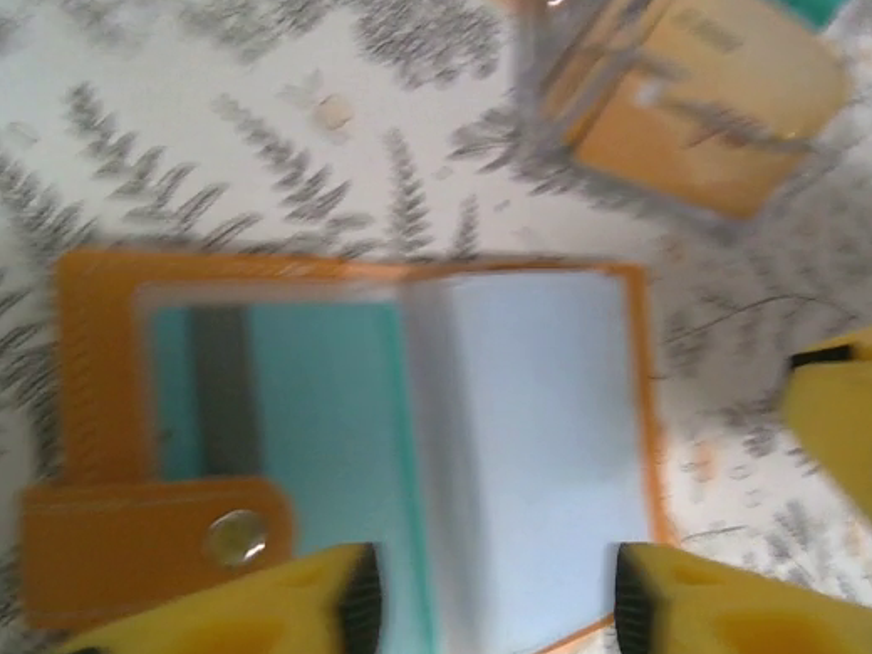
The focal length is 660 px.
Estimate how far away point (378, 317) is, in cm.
15.3
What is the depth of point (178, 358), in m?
0.129
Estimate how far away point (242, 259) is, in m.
0.147
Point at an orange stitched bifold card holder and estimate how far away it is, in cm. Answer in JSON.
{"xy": [161, 510], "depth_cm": 12.1}
